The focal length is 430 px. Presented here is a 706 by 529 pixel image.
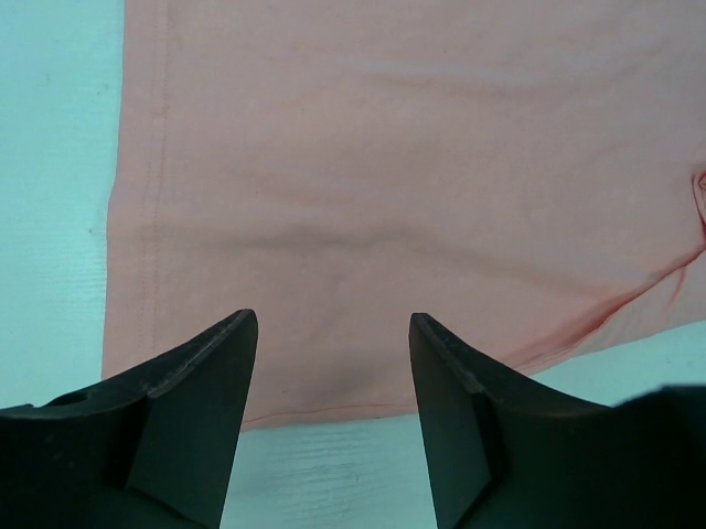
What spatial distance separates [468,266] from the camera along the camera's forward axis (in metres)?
0.263

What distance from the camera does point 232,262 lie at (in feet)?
0.773

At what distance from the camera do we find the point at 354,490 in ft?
0.763

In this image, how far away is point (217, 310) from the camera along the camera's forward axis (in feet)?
0.756

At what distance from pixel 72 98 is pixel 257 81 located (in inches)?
3.98

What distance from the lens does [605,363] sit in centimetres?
27.4

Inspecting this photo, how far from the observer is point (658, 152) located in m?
0.306

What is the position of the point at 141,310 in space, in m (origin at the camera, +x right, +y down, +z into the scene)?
(-0.108, 0.021, 0.223)

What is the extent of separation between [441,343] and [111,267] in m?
0.186

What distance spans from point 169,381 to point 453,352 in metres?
0.064

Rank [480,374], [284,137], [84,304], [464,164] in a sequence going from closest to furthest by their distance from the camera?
[480,374] < [84,304] < [284,137] < [464,164]

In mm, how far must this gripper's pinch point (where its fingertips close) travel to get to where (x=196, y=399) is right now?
64

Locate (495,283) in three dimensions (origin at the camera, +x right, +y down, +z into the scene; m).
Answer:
(0.090, 0.008, 0.265)

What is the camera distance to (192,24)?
0.251 m

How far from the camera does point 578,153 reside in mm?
292

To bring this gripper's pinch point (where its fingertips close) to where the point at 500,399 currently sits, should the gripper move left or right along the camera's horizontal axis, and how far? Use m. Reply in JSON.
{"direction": "right", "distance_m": 0.032}

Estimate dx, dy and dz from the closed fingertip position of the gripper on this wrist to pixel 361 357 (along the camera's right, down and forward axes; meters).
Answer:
(0.012, 0.032, 0.093)

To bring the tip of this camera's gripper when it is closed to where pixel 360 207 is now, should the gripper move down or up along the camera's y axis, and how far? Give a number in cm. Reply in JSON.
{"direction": "up", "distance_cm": 5.4}

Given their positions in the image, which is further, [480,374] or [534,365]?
[534,365]

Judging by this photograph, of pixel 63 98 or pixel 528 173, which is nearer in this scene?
pixel 63 98

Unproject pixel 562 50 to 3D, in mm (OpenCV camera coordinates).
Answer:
(151, -157, 303)

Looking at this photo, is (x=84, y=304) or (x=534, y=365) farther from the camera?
(x=534, y=365)

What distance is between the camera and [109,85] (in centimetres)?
23.7

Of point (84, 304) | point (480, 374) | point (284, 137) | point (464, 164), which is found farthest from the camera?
point (464, 164)

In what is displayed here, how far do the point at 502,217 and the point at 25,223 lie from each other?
0.882 feet

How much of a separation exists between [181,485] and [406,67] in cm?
26.8

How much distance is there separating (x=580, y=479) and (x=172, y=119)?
0.832 ft
